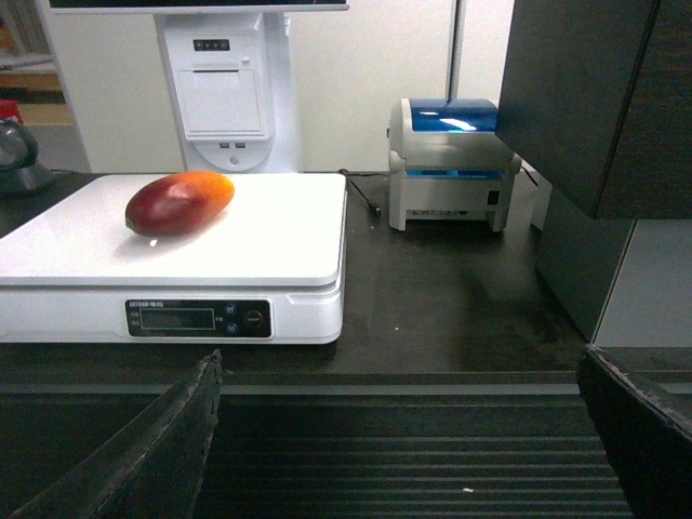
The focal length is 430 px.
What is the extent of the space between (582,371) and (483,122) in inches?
22.36

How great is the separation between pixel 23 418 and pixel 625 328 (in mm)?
585

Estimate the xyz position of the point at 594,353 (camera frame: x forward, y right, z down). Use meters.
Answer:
(0.094, 0.052, 0.018)

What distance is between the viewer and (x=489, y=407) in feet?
1.384

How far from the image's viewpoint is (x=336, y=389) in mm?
410

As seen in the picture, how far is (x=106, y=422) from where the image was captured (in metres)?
0.420

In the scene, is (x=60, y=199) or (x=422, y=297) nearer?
(x=422, y=297)

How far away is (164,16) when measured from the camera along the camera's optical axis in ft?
1.845

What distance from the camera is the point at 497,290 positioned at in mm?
526

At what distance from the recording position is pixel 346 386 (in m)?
0.409

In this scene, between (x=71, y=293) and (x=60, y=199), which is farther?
(x=60, y=199)

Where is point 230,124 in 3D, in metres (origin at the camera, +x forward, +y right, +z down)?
(0.630, -0.179, -0.208)

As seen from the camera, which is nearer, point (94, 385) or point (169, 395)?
point (169, 395)

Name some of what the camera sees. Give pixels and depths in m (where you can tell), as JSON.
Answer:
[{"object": "scale", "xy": [271, 233]}, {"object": "dark cabinet", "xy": [596, 98], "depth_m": 0.303}, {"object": "mango", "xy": [178, 202], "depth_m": 0.420}]

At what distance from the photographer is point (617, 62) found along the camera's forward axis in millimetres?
277

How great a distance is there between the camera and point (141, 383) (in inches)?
15.70

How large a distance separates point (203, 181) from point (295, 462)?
12.07 inches

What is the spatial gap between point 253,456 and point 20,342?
248 millimetres
